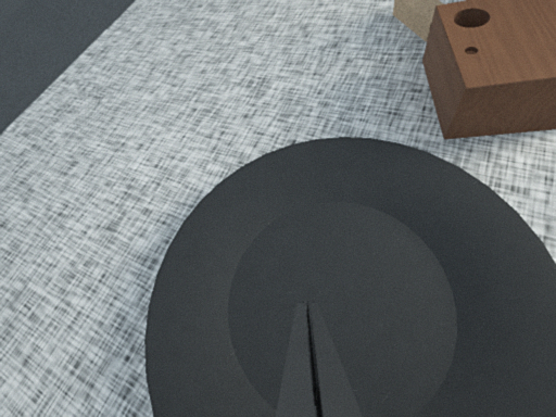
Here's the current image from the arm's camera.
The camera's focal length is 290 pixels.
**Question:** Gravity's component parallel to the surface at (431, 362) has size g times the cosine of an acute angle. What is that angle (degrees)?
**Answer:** 90

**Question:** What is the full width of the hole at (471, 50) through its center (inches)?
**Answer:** 0.3

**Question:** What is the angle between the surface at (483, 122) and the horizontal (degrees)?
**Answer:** 90

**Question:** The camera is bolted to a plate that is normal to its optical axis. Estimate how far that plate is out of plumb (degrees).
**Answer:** 59

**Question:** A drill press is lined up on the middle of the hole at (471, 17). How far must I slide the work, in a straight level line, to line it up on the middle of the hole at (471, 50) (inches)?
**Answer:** 1.4

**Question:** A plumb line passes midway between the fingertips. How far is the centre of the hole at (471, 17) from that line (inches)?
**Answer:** 9.3

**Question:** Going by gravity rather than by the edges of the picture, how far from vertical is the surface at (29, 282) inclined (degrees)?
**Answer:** 90

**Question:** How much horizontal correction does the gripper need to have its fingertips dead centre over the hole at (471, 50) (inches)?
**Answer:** 7.9

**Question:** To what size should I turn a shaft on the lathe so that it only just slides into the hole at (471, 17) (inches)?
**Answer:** 0.9

